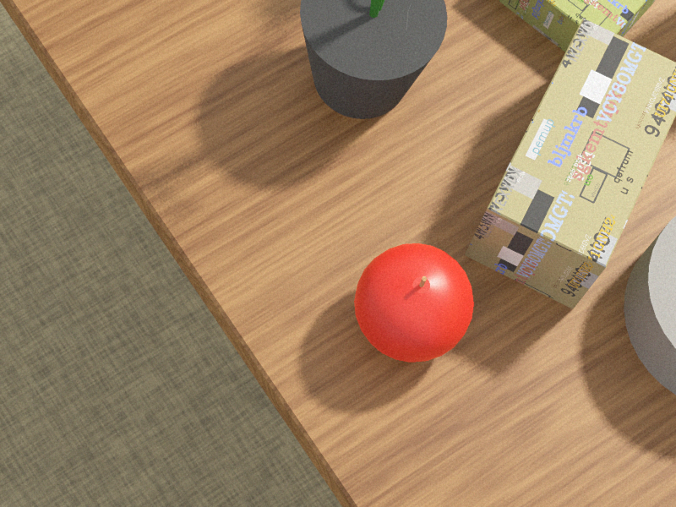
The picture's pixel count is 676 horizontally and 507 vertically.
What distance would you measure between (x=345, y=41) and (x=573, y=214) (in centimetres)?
15.5

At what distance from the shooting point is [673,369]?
767mm

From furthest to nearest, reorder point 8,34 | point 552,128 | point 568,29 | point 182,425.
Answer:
1. point 8,34
2. point 182,425
3. point 568,29
4. point 552,128

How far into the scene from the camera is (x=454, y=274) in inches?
29.35

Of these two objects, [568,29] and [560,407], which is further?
[568,29]

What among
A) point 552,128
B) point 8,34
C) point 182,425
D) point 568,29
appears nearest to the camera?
point 552,128

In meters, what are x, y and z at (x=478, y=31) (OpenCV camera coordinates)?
(0.086, -0.136, 0.860)

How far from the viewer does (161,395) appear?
142.6 cm

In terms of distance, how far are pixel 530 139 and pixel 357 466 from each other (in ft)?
0.66

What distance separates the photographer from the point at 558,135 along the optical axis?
758 millimetres

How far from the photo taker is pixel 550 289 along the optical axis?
0.79 m

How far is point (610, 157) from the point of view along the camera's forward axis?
0.76 metres

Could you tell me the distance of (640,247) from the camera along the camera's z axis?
0.82 meters

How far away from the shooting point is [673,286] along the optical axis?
76.1cm

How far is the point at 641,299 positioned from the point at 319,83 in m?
0.22

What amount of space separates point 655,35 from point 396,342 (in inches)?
10.95

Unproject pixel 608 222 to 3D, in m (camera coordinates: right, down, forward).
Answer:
(0.144, -0.016, 0.743)

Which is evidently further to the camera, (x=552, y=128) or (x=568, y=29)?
(x=568, y=29)

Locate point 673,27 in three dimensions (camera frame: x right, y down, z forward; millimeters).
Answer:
(209, -141, 873)

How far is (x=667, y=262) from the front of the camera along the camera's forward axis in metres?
0.77

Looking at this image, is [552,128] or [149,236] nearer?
[552,128]

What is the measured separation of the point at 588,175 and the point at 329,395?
0.607 ft

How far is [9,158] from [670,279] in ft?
3.01
